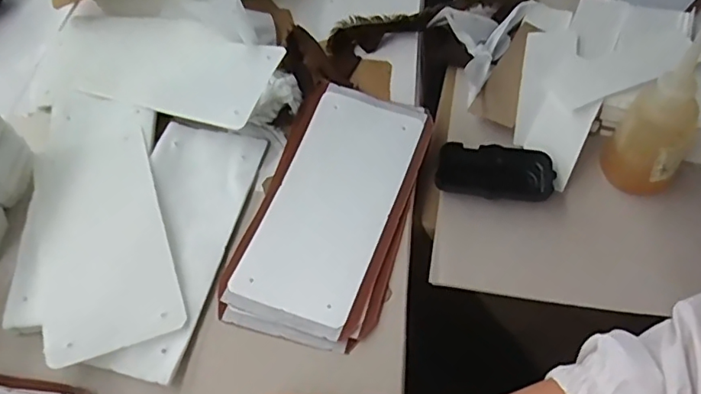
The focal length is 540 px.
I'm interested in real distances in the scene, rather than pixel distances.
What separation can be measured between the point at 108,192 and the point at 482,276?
36.3 centimetres

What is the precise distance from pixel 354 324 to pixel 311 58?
30.5 cm

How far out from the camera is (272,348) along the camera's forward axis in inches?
17.69

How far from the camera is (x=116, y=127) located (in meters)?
0.56

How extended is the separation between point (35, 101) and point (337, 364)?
45.6 centimetres

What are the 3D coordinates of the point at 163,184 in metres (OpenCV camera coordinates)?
(-0.182, -0.012, 0.526)

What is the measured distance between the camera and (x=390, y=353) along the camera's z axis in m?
0.44

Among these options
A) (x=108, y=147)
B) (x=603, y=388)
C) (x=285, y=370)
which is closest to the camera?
(x=603, y=388)

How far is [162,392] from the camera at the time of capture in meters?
0.43

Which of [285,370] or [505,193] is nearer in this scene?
[285,370]

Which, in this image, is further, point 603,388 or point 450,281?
point 450,281

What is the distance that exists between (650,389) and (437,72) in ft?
1.29

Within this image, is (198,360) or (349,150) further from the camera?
(349,150)

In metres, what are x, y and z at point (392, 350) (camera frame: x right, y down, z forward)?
(0.035, 0.126, 0.444)

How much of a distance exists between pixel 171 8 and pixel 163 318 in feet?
1.30

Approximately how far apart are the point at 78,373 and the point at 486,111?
0.46 m

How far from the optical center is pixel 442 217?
51.9 centimetres

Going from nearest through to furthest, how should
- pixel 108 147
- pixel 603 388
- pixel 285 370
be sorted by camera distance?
pixel 603 388
pixel 285 370
pixel 108 147

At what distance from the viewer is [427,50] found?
63.3 centimetres

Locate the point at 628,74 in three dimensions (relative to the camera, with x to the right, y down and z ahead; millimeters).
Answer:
(287, -127, 558)

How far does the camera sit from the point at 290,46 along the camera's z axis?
607mm

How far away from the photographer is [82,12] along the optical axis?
695mm

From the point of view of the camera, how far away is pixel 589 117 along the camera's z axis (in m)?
0.53
